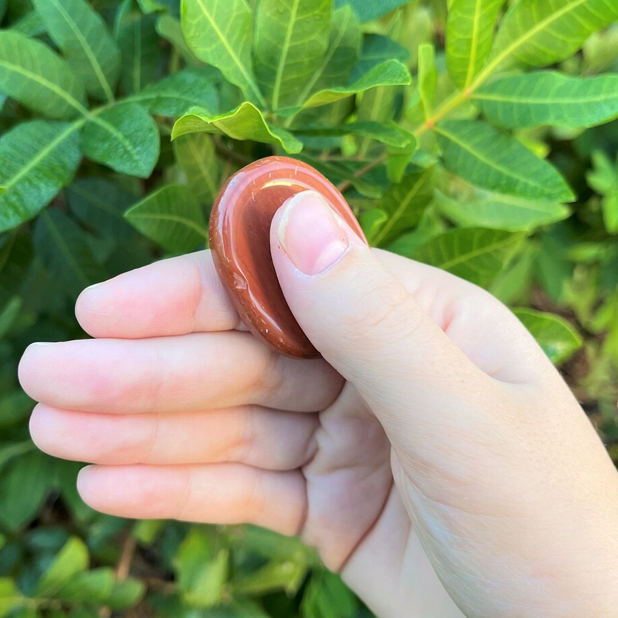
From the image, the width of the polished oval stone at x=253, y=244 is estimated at 1.3 inches.
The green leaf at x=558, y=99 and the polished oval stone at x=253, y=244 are 3.0 inches apart.
